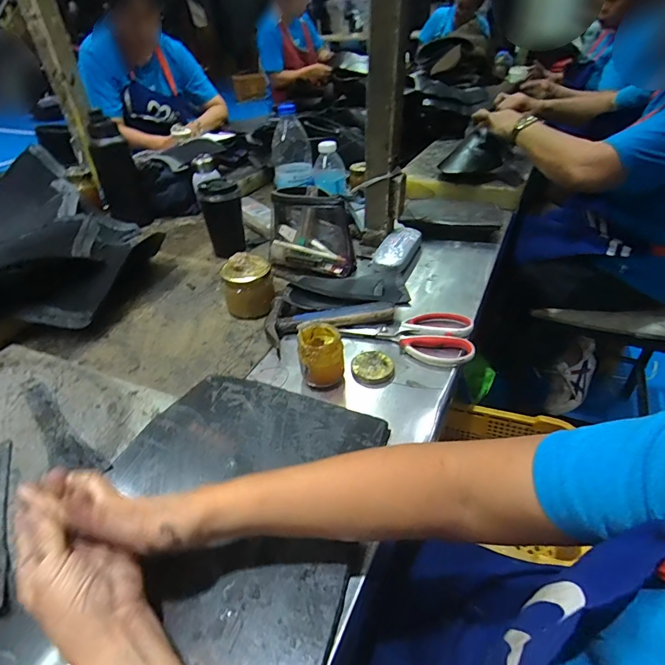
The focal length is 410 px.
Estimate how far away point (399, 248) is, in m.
0.794
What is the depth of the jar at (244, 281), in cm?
70.4
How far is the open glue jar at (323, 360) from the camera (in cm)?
54.3
